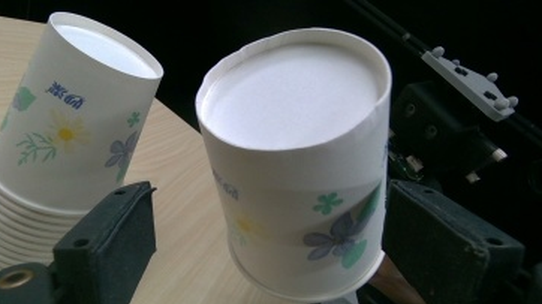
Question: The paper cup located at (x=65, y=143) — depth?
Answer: 146 millimeters.

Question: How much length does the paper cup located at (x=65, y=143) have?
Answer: 99 millimeters.

